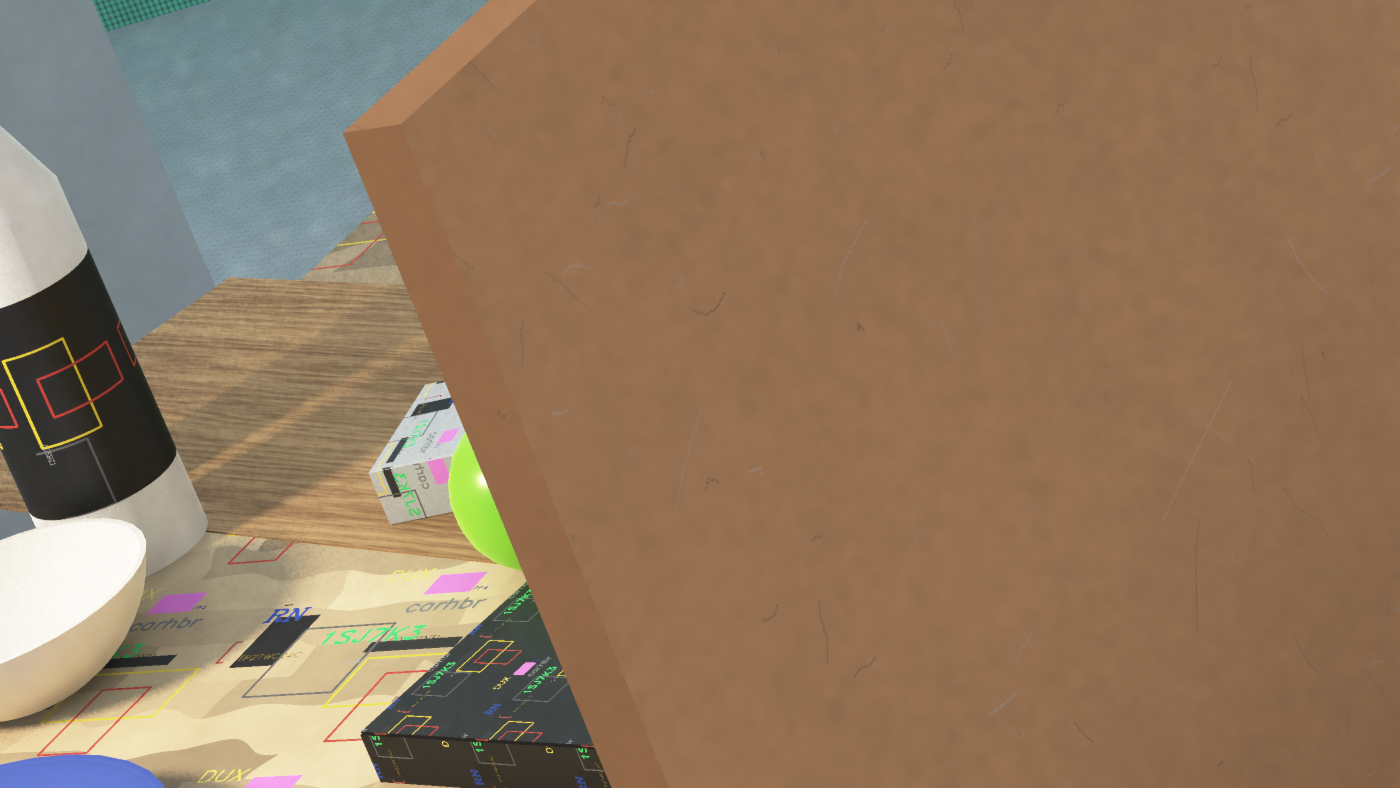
From where the picture was taken, pixel <14, 524> is about 2.60 m away.
From where the picture was taken, pixel <1022, 153> is about 1.50 m away.
From where the picture was taken, pixel <115, 610> is about 1.98 m away.
From where the picture was taken, pixel <167, 103> is about 5.42 m away.
